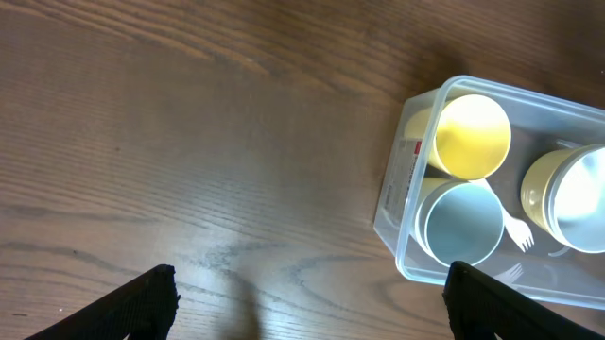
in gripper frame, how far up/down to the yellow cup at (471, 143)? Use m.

0.039 m down.

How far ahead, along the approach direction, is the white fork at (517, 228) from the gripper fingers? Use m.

0.253 m.

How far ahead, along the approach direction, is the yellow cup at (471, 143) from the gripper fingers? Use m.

0.221 m.

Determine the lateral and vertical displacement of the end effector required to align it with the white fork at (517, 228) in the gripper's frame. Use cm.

27.8 cm right; 17.0 cm down.

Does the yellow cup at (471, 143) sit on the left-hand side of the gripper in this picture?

No.

